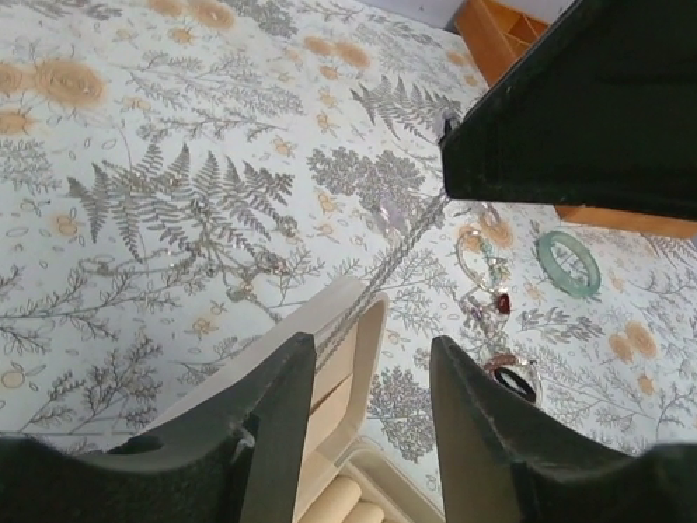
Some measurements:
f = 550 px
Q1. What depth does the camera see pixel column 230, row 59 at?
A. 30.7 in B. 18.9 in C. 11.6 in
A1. B. 18.9 in

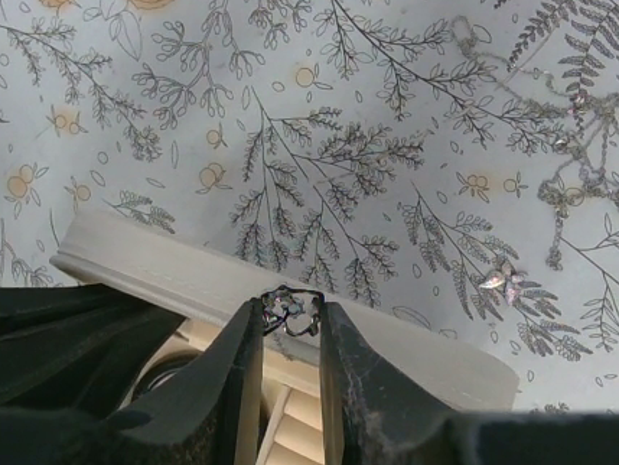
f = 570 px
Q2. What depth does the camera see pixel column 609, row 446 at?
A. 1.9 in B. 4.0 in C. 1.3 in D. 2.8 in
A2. C. 1.3 in

